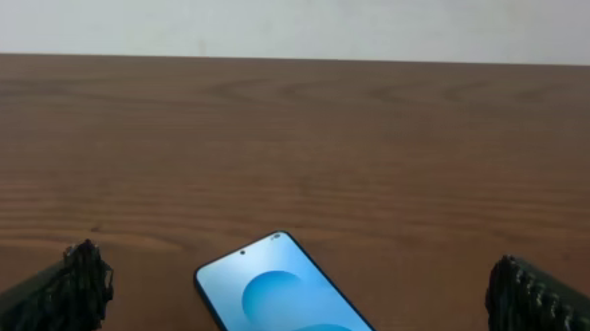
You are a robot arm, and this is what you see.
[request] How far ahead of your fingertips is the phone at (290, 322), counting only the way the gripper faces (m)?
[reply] about 0.112 metres
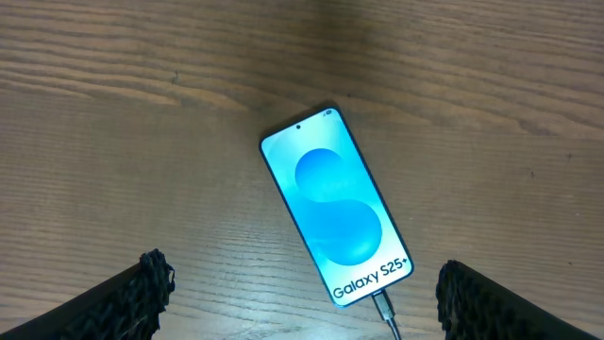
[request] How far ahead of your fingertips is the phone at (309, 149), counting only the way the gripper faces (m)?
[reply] about 0.169 metres
